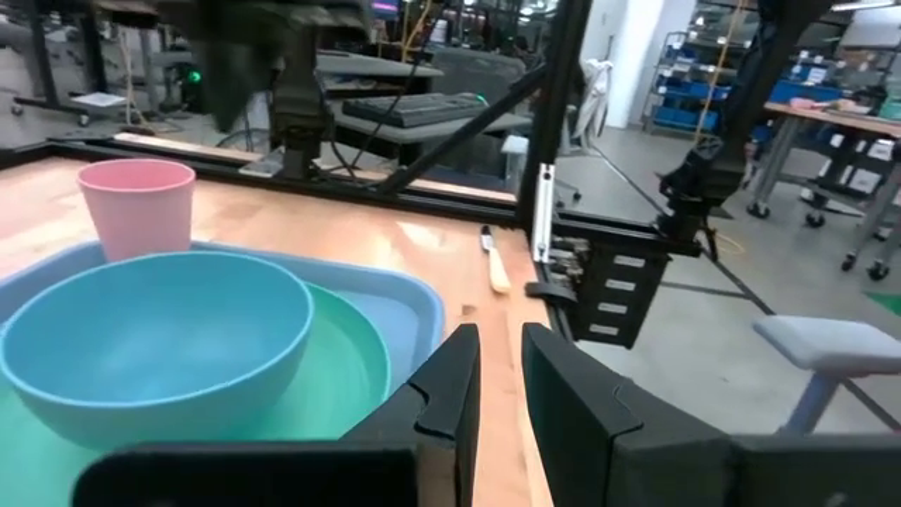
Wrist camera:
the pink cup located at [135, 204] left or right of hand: left
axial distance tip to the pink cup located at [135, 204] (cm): 25.0
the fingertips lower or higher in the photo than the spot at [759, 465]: higher
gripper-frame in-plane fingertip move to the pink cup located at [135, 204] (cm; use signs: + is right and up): [-26.1, -2.6]
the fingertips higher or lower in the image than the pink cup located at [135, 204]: lower
